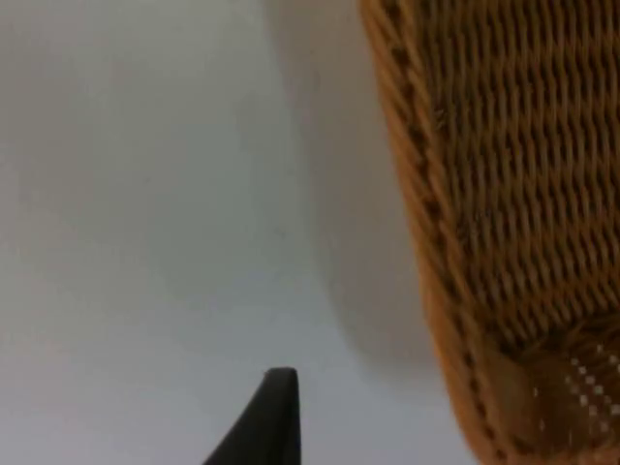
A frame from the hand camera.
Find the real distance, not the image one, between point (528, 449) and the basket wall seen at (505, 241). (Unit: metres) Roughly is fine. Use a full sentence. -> Going straight from point (528, 449) to the basket wall seen at (505, 241) covers 0.08 meters.
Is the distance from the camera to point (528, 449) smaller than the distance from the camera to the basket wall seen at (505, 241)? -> Yes.
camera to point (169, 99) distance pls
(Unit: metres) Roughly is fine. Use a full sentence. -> Point (169, 99) appears at a camera distance of 0.24 meters.
